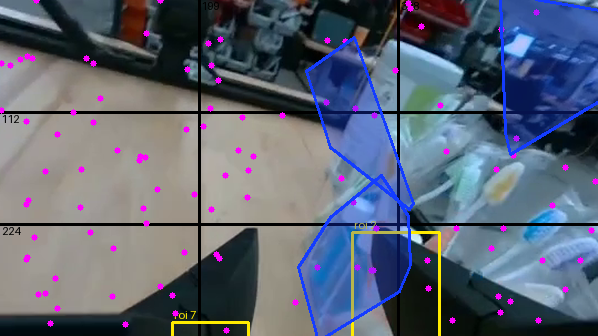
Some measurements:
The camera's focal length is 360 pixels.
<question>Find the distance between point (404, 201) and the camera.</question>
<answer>~35.1cm.</answer>
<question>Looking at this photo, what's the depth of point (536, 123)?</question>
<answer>~501.1cm.</answer>
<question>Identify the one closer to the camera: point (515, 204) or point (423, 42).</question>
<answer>Point (515, 204).</answer>
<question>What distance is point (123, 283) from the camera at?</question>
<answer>~27.2cm.</answer>
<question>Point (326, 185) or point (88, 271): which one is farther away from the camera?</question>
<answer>Point (326, 185).</answer>
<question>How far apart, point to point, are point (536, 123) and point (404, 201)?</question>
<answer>~563.2cm.</answer>
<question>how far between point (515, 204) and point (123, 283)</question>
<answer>~29.5cm.</answer>
